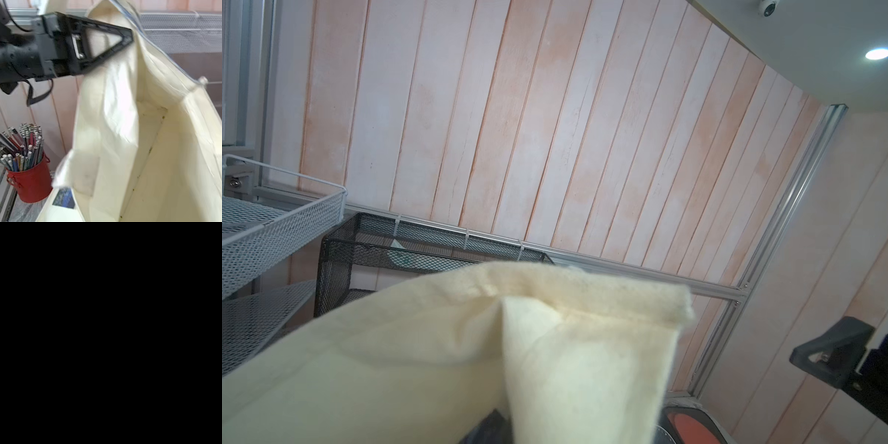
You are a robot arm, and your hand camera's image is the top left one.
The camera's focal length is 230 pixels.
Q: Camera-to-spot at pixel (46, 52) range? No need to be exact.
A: 0.29 metres
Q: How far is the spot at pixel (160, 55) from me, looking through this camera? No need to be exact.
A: 0.27 metres
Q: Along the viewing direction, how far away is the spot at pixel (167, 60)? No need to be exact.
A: 0.27 metres
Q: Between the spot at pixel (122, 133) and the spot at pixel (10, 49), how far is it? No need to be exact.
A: 0.16 metres
